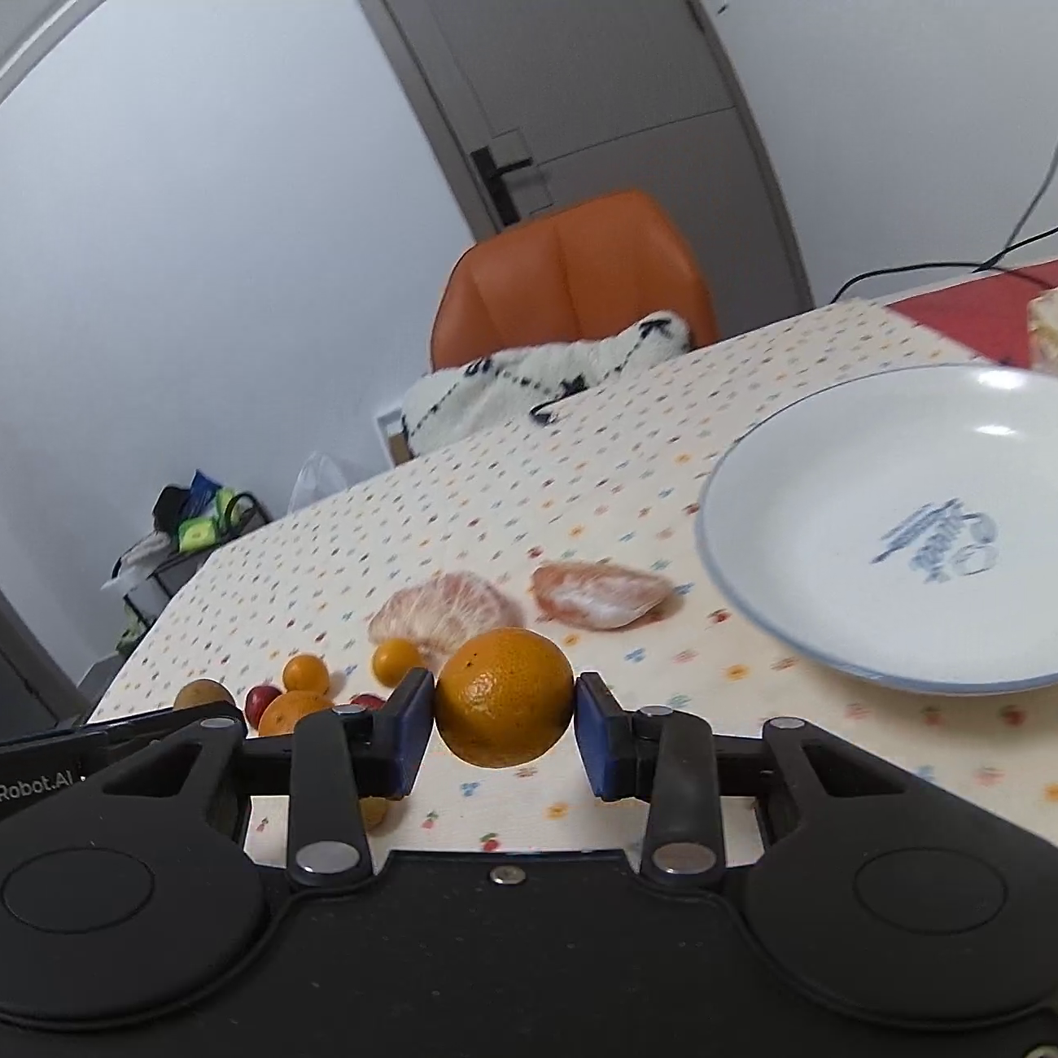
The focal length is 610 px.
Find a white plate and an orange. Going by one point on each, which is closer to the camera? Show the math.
White plate: at (939, 531), depth ≈ 20.4 cm
Orange: at (505, 688), depth ≈ 12.9 cm
Compare the depths: 12.9 < 20.4
Closer to the camera: orange
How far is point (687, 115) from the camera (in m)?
1.331
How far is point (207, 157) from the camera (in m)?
1.385
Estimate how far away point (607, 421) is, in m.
0.460
